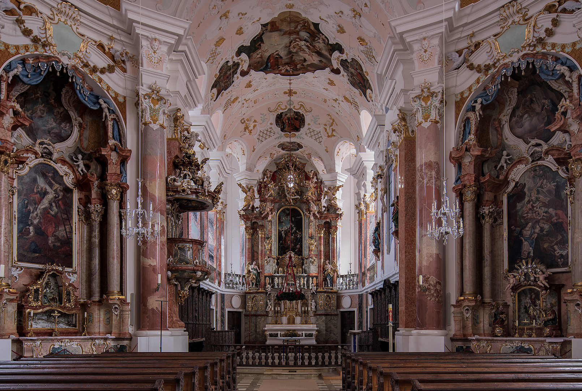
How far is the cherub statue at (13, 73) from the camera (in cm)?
1062.5
